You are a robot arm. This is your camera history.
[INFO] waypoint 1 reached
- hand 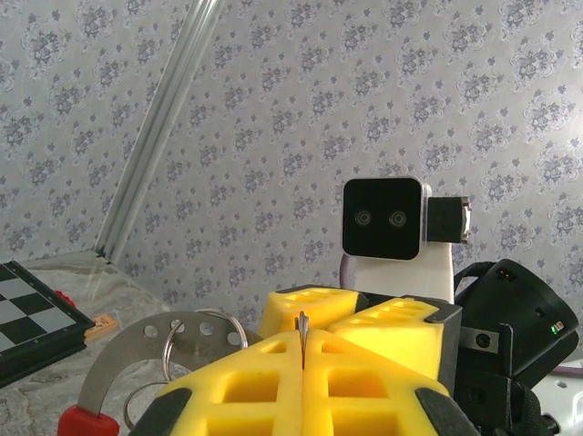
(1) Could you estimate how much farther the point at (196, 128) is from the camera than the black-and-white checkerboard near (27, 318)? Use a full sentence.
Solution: How much farther the point at (196, 128) is than the black-and-white checkerboard near (27, 318) from the camera: 29.4 cm.
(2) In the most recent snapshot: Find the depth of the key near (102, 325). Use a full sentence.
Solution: Along the camera's viewing axis, the key near (102, 325) is 55.1 cm out.
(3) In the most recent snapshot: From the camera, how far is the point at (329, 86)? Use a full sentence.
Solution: The camera's distance to the point at (329, 86) comes out to 67.3 cm.
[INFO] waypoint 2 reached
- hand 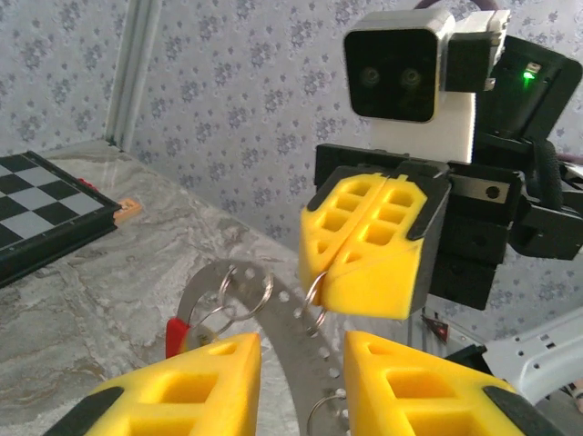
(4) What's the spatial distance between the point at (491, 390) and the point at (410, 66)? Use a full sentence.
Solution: The estimated distance from the point at (410, 66) to the point at (491, 390) is 13.0 cm.
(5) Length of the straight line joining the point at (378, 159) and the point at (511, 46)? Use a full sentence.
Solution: A straight line from the point at (378, 159) to the point at (511, 46) would be 10.4 cm long.
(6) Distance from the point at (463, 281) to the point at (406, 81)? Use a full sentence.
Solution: The segment joining the point at (406, 81) and the point at (463, 281) has a length of 9.9 cm.
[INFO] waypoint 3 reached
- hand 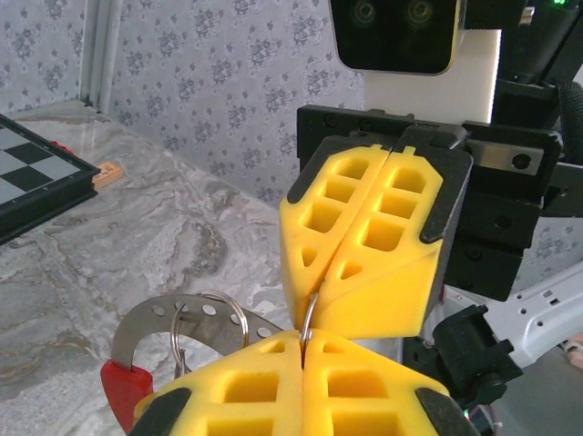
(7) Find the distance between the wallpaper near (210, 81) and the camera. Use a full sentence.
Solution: The depth of the wallpaper near (210, 81) is 68.9 cm.
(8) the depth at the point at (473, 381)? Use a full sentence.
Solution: From the look of it, the point at (473, 381) is 38.2 cm from the camera.
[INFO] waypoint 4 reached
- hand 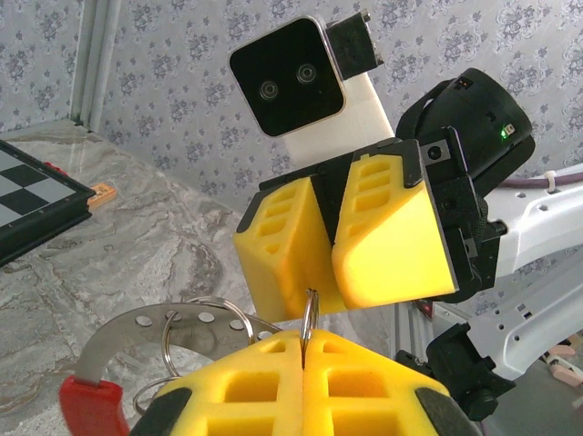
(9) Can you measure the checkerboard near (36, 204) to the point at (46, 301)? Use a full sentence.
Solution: Measured in 3D, the distance from the checkerboard near (36, 204) to the point at (46, 301) is 12.8 cm.
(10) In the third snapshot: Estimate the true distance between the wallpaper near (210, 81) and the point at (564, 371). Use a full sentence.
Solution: A string stretched from the wallpaper near (210, 81) to the point at (564, 371) would measure 85.7 cm.
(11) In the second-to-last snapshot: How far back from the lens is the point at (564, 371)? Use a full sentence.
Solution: The camera is separated from the point at (564, 371) by 64.8 cm.
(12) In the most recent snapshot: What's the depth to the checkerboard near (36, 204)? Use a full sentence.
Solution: From the look of it, the checkerboard near (36, 204) is 43.5 cm from the camera.
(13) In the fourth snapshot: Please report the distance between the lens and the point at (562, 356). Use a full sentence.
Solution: The point at (562, 356) is at a depth of 74.0 cm.
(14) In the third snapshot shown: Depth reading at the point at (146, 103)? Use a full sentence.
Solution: Seen from the camera, the point at (146, 103) lies at a depth of 74.7 cm.
